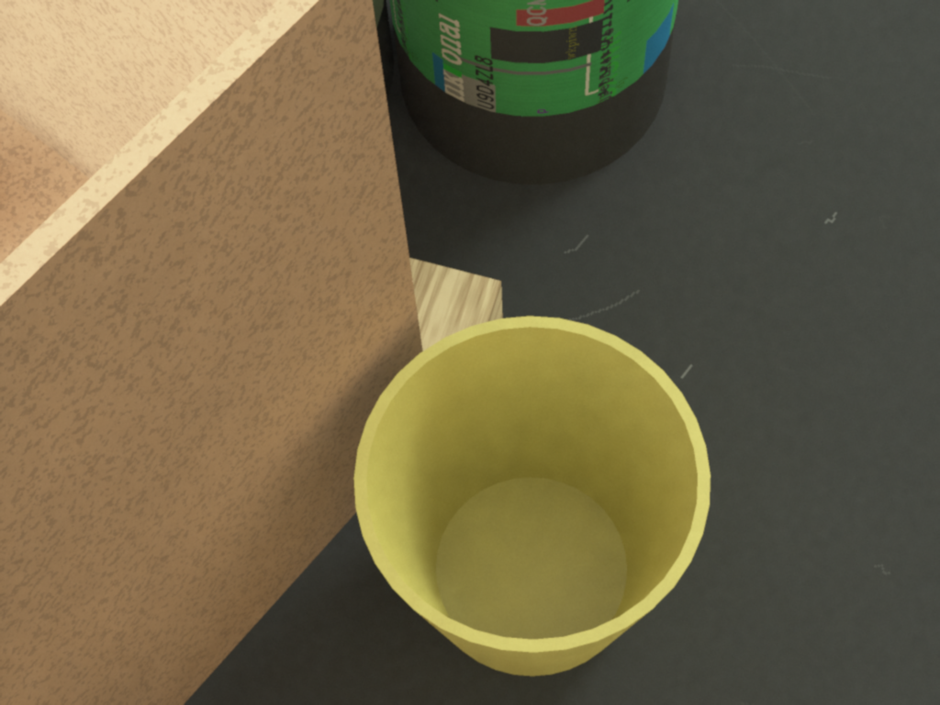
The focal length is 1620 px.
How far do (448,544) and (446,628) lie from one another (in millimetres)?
87

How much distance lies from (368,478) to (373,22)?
0.433 ft

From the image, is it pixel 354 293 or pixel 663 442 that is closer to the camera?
pixel 354 293

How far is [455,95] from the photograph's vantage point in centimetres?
48.0

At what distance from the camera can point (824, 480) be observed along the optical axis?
1.543 feet

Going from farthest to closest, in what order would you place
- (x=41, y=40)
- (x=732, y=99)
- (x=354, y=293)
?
(x=732, y=99)
(x=41, y=40)
(x=354, y=293)

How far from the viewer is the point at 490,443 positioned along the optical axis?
0.450 m

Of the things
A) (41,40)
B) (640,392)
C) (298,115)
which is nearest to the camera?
(298,115)

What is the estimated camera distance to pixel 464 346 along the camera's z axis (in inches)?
16.05

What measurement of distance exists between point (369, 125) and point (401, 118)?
0.205 m

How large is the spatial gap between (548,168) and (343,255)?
16.6cm

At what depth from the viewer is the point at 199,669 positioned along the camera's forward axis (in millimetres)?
443

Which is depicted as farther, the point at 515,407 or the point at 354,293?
the point at 515,407

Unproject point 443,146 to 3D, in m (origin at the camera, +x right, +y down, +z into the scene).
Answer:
(-0.008, -0.065, 0.514)

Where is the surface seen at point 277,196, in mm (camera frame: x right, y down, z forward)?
(-37, -30, 310)

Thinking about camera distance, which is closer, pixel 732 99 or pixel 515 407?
pixel 515 407

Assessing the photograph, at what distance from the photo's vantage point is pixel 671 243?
0.504 m

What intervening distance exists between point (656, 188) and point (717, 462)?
0.093m

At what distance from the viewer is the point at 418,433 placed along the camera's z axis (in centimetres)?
42.1

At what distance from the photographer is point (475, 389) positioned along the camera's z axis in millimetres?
425

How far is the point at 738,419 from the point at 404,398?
12.1cm

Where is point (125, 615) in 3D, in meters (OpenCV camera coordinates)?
(-0.080, 0.061, 0.376)

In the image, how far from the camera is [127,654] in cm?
39.1
